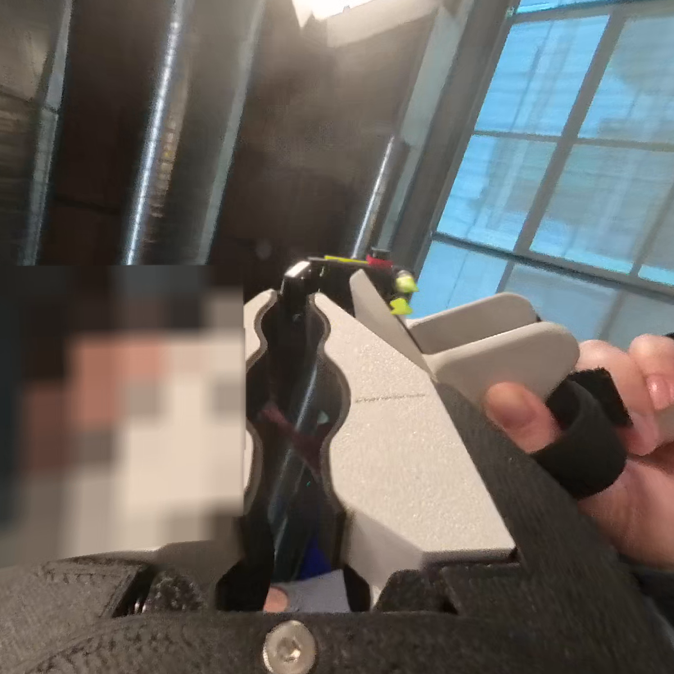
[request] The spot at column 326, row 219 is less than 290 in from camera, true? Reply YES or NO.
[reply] YES
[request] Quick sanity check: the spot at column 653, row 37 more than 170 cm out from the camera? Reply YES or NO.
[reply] YES
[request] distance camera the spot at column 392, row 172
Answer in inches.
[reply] 112 in
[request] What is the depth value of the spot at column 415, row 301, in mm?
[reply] 3607 mm
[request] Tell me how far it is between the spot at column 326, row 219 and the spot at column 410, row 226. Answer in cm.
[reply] 64 cm
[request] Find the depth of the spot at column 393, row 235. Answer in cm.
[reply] 316 cm
